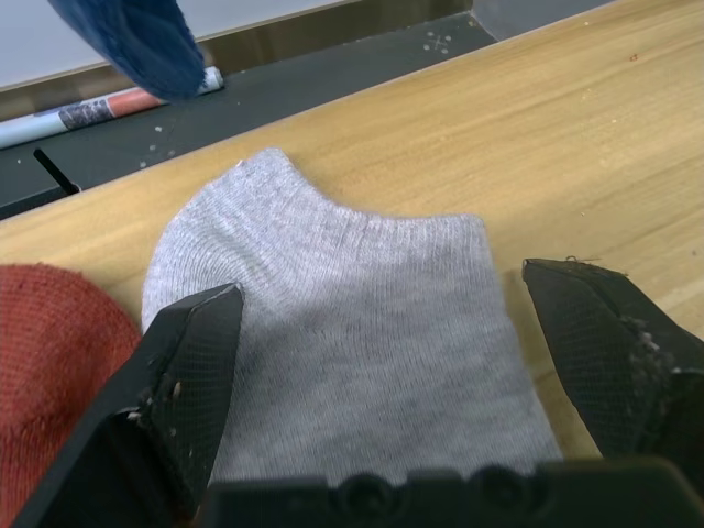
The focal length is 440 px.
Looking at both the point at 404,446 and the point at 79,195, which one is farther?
the point at 79,195

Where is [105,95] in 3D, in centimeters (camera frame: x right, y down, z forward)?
(-52.3, -34.2, 87.3)

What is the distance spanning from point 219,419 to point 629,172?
13.0 centimetres

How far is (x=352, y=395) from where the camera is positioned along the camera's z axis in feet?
0.303

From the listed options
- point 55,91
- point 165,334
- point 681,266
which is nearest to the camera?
point 165,334

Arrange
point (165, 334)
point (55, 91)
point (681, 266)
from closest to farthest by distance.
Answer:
point (165, 334)
point (681, 266)
point (55, 91)

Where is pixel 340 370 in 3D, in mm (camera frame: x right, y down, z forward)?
(-4, 24, 95)

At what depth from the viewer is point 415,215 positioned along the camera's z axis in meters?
0.121

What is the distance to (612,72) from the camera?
0.147 meters

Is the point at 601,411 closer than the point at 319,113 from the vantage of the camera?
Yes

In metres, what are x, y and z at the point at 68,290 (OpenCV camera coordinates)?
(-0.067, 0.007, 0.098)

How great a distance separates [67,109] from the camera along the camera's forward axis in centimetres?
85.4

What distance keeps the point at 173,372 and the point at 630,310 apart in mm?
74

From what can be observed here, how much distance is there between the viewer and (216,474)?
0.287 ft

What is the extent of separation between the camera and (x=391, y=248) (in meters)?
0.108

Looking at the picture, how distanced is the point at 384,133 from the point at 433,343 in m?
0.069

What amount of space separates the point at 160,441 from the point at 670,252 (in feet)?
0.419

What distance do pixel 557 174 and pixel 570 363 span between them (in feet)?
0.212

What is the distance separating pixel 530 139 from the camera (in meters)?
0.134

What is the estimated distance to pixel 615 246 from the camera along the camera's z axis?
0.117 metres

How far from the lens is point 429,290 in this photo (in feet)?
0.339

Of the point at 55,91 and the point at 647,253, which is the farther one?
the point at 55,91

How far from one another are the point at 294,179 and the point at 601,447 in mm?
90
